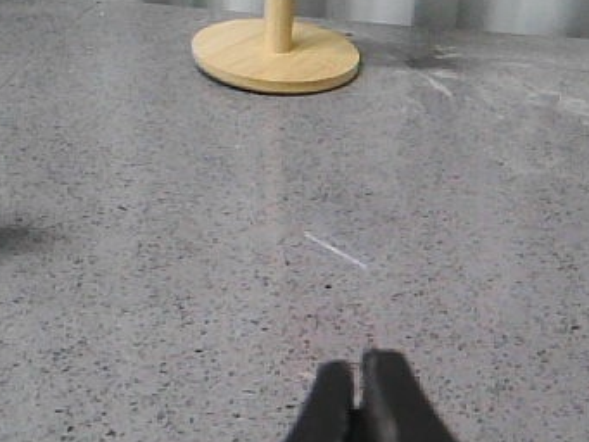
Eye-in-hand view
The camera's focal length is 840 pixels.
The actual distance between the spot at (434, 316) and the spot at (420, 382) is close to 4.4 centimetres.
The camera sees the spot at (83, 282) at a depth of 38.4 centimetres.
The camera sees the spot at (57, 268) at a depth of 39.3 centimetres.
